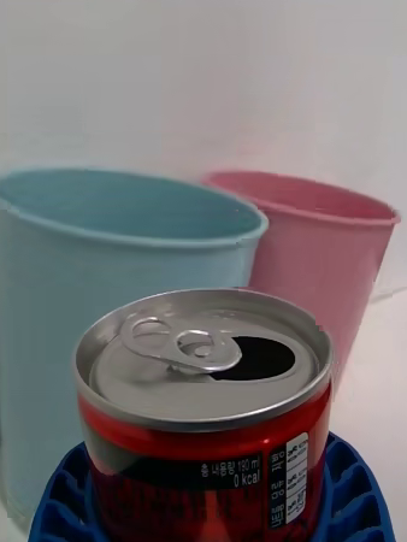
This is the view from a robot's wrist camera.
Which is nearer in depth, pixel (388, 443) or the light blue bin at (99, 299)?
Answer: light blue bin at (99, 299)
Guess how far pixel (336, 41) is from the lens. Report lengths in mm.
Answer: 481
Tell me by how much pixel (357, 176) is farther from the camera than pixel (229, 127). Report lengths in mm.
Answer: 172
What is the Euclidean distance between the light blue bin at (99, 299) and pixel (388, 443)? Report lengths in mm.
Answer: 348
Along the viewing direction, how far away is pixel (272, 159)? Report lengths in mm.
Answer: 485
